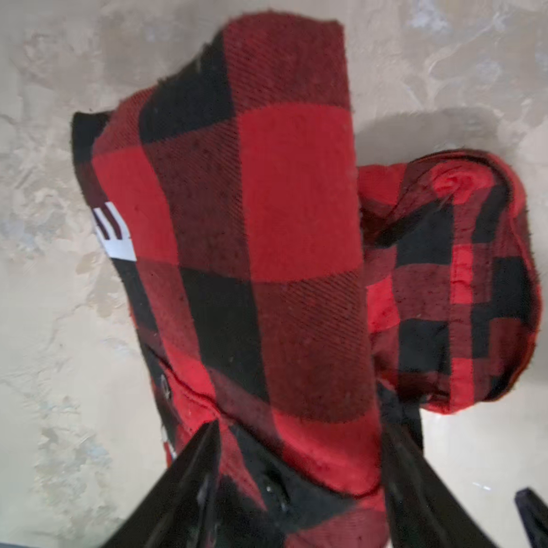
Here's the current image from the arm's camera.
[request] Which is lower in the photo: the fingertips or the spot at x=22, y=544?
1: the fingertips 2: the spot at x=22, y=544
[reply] 2
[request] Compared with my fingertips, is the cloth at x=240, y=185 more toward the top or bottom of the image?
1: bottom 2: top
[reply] 2
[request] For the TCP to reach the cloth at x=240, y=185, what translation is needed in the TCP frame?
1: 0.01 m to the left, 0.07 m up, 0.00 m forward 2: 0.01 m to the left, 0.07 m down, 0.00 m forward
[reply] 1
